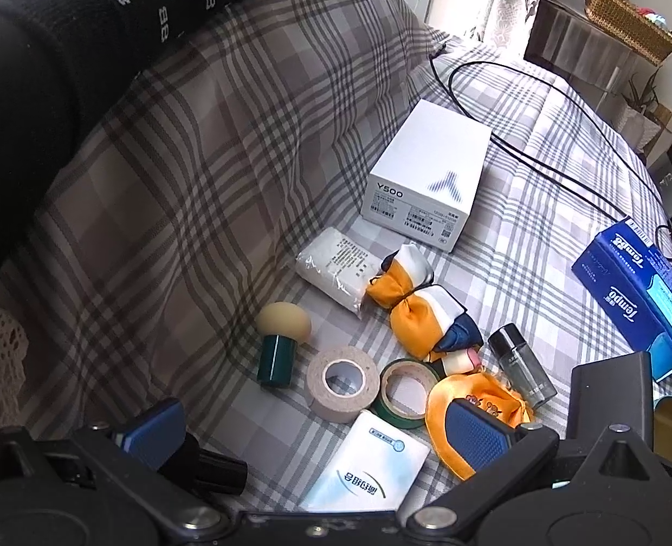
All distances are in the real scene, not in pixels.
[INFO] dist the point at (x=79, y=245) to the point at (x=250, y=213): 5 in
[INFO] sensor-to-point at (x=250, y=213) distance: 10 in
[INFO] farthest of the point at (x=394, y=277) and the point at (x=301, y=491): The point at (x=394, y=277)
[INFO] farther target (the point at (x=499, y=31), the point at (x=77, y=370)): The point at (x=499, y=31)
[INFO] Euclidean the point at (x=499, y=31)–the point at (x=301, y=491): 41 in
